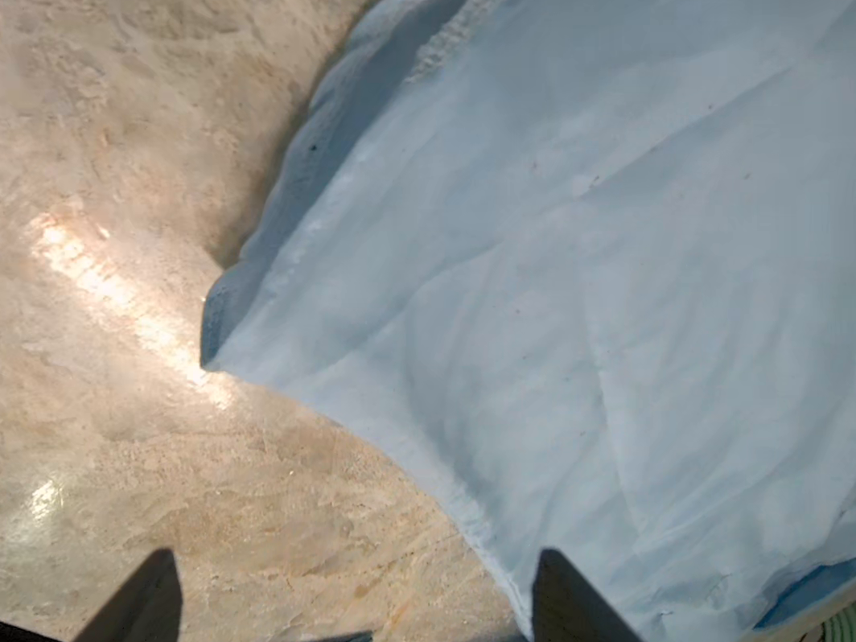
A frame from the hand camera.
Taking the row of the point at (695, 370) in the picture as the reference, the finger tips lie below it.
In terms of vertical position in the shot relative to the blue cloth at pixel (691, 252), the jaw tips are further down.
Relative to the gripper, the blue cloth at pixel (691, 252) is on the right.
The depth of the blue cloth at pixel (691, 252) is 23.3 centimeters.
